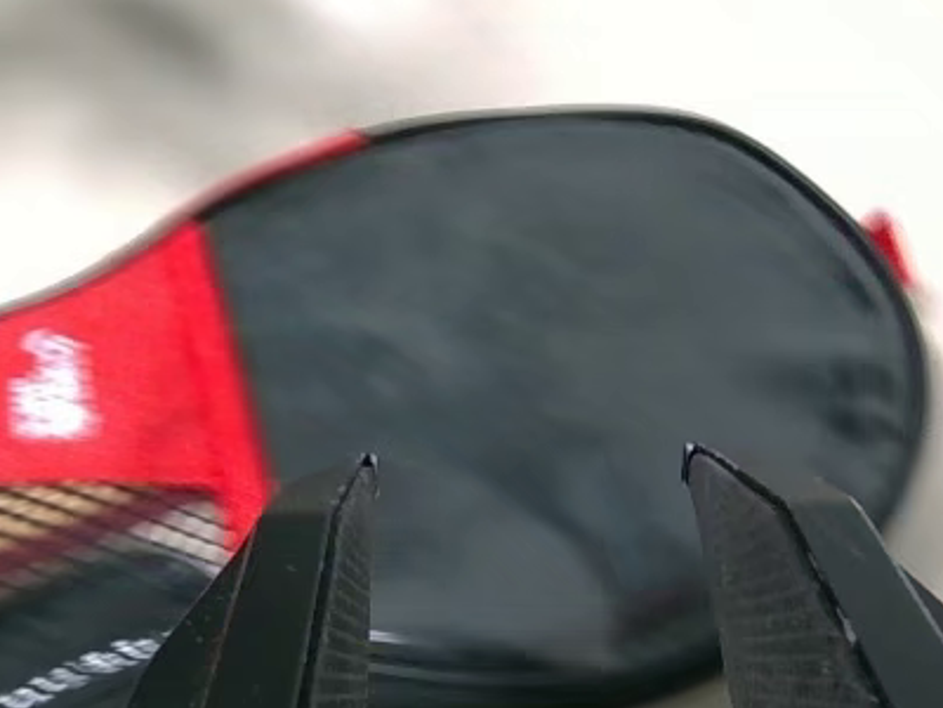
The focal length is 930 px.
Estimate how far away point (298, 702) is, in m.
0.062
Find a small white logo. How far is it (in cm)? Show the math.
Pixel: (55, 395)
Opposite edges: (10, 384), (90, 384)
Apparent size = 90 - 10 = 80 px
Physical size ≈ 1.8 cm
Distance = focal length × physical size / apparent size = 930 × 1.8 / 80 = 20.9 cm
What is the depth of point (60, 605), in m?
0.180
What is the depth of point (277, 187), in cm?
24.5
